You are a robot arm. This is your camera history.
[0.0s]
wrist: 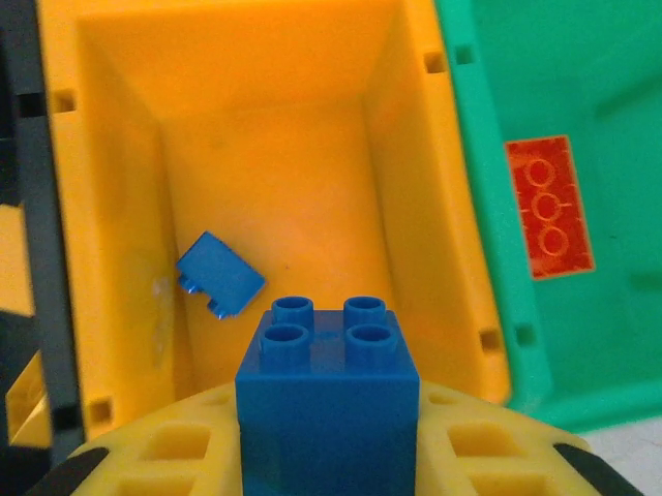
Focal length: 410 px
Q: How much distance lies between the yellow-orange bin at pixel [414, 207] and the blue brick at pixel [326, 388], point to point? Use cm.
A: 9.7
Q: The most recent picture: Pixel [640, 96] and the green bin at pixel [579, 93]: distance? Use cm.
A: 3.5
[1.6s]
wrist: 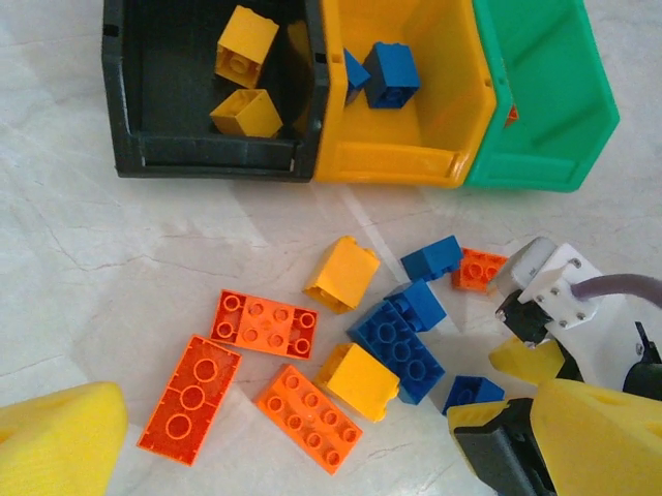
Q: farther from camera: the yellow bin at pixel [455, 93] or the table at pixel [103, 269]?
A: yellow bin
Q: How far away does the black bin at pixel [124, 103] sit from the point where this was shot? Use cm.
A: 21.5
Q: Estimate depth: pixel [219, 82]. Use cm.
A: 30.0
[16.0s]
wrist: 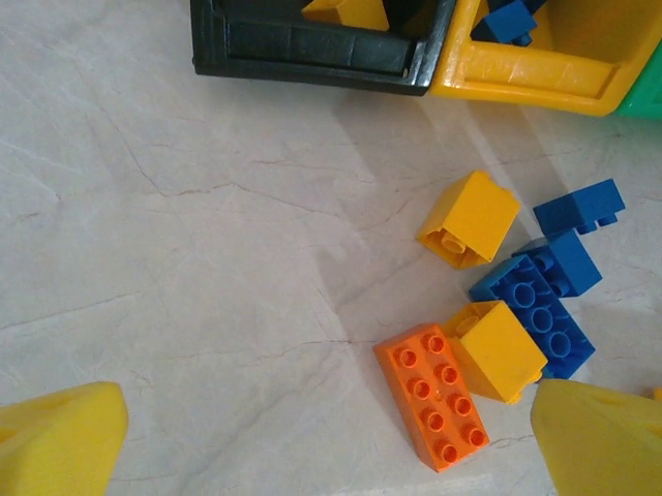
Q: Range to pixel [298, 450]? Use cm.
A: 19.6
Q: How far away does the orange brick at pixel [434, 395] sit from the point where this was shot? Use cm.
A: 19.6
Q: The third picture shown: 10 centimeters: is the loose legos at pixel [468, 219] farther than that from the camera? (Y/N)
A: Y
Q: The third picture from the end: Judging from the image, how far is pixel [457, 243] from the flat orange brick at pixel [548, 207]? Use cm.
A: 8.9
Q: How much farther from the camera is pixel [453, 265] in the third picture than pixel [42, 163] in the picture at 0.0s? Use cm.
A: 11.5
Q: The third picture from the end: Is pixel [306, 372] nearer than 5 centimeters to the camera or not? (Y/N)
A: N
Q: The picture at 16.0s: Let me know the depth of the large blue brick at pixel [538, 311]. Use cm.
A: 21.7
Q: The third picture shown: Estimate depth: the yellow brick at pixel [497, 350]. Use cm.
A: 19.4
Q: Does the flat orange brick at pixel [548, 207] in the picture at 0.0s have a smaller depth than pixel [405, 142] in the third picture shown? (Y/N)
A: Y
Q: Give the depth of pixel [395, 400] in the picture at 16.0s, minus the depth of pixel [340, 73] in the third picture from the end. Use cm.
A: 3.8
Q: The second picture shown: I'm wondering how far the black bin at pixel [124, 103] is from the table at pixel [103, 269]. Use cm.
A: 10.0
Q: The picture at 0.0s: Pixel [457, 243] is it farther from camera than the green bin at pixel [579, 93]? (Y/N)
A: N
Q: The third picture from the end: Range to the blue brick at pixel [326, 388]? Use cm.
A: 6.7
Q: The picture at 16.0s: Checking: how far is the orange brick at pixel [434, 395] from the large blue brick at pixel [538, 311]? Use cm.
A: 7.5
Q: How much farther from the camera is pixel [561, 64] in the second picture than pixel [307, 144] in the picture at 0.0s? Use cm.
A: 15.4
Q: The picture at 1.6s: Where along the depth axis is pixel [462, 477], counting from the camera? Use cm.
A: 28.5
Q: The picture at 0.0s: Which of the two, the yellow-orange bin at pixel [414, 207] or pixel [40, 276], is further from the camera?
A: yellow-orange bin at pixel [414, 207]
